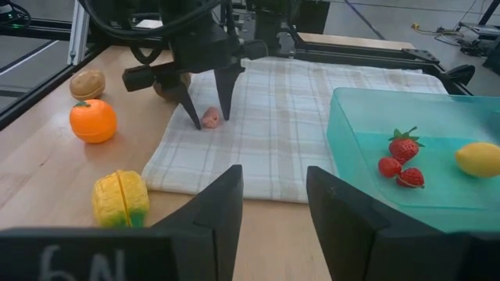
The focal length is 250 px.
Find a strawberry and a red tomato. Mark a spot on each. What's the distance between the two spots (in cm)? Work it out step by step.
Strawberry: at (403, 147), depth ≈ 31.7 cm
Red tomato: at (389, 166), depth ≈ 30.1 cm
Difference in the image plane ≈ 3.5 cm
Depth difference = 31.7 − 30.1 = 1.6 cm
Distance = √(difference in the image plane² + depth difference²) = √(3.5² + 1.6²) = 3.8 cm
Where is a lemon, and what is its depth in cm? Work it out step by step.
Pixel: (478, 156)
Edges: (477, 142), (477, 176)
Apparent size = 176 − 142 = 34 px
True size ≈ 4.2 cm
Distance = focal length × true size / apparent size = 250 × 4.2 / 34 = 30.9 cm
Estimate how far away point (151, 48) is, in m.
0.55
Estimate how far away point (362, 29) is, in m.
3.20
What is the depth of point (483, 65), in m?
2.75
